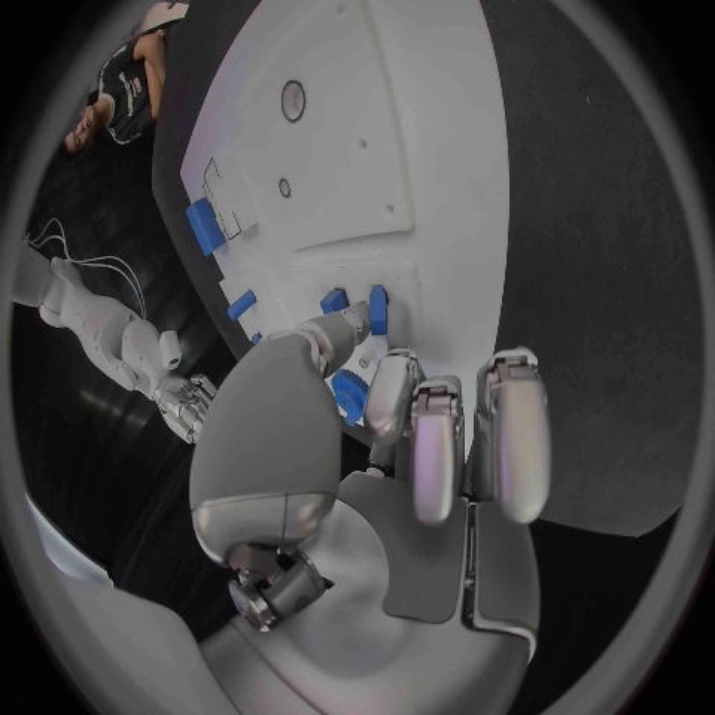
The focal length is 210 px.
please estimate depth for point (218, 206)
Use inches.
About 6 in
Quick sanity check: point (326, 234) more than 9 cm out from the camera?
Yep
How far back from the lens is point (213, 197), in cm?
About 16 cm
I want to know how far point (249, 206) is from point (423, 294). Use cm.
About 18 cm
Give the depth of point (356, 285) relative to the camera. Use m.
About 0.14 m
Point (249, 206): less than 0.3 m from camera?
Yep
